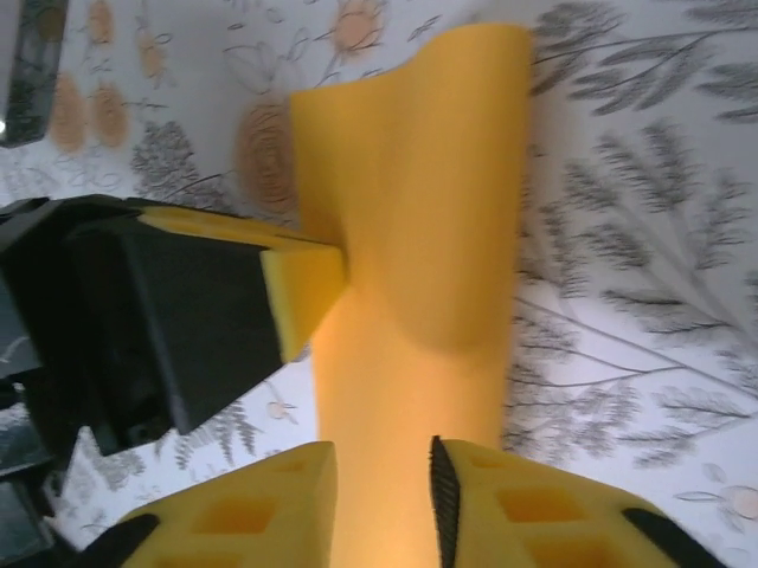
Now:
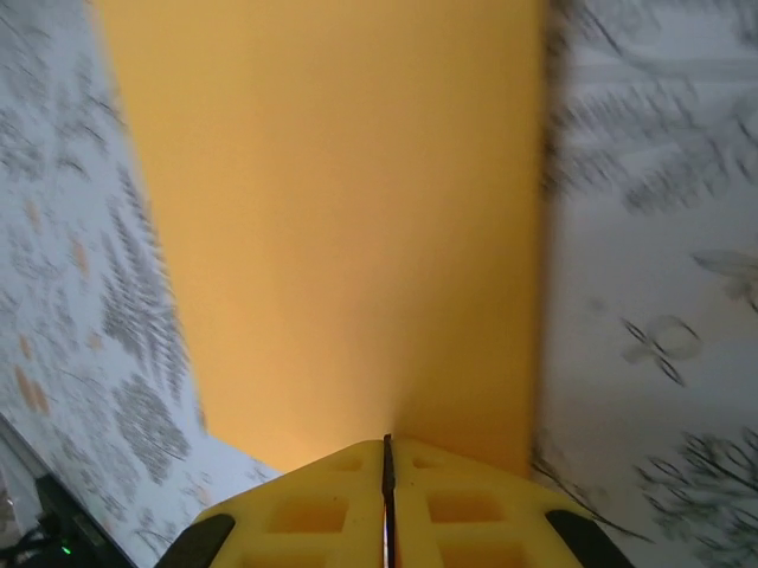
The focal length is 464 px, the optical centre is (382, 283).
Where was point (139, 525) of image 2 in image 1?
[88, 521]
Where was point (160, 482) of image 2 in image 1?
[116, 489]
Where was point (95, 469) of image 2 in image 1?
hidden
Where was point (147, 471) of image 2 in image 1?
[105, 481]
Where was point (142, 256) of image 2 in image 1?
hidden
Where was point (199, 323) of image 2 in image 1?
hidden
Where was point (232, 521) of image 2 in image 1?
on the gripper
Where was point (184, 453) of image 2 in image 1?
[140, 471]
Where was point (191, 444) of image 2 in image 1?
[146, 465]
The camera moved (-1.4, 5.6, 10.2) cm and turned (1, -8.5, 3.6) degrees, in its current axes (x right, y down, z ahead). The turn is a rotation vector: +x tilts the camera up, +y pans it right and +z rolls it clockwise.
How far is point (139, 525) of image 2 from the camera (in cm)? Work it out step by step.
Match in image 1: (88, 521)
Lens distortion: small
Corrected for the turn = (88, 521) rotated by (-1, 8.5, -3.6) degrees = (189, 528)
Disparity in x = 189 − 139 = 50 px
Pixels from centre = 189 − 382 = -193 px
Depth = (focal length × move right − pixels from centre × move ahead) ÷ disparity = (464 × (-1.4) − (-193) × 10.2) ÷ 50 = (-649.6 − (-1968.6)) ÷ 50 = 1319 ÷ 50 = 26.4 cm
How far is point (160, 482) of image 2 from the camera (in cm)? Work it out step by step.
Match in image 1: (116, 489)
Lens distortion: small
Corrected for the turn = (116, 489) rotated by (-1, 8.5, -3.6) degrees = (212, 498)
Disparity in x = 212 − 160 = 52 px
Pixels from centre = 212 − 382 = -170 px
Depth = (focal length × move right − pixels from centre × move ahead) ÷ disparity = (464 × (-1.4) − (-170) × 10.2) ÷ 52 = (-649.6 − (-1734)) ÷ 52 = 1084.4 ÷ 52 = 20.9 cm
